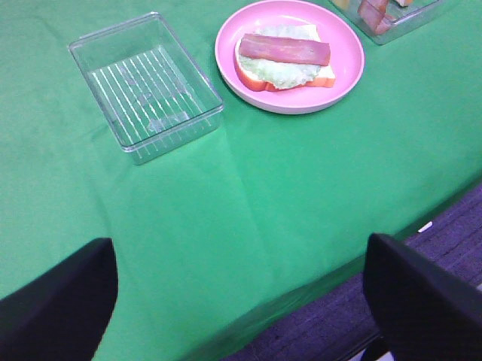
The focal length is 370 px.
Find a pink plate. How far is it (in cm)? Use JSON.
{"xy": [300, 101], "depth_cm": 51.4}
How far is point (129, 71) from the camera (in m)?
0.535
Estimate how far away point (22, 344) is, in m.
0.070
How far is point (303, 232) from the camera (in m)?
0.428
